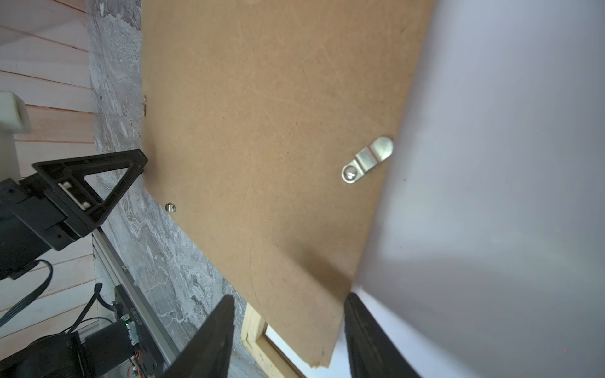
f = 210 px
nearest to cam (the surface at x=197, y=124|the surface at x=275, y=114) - the surface at x=275, y=114
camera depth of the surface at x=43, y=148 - 44.8 cm
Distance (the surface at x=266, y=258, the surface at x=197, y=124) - 10.8 cm
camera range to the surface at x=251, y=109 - 12.1 cm
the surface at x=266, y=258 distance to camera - 13.7 cm
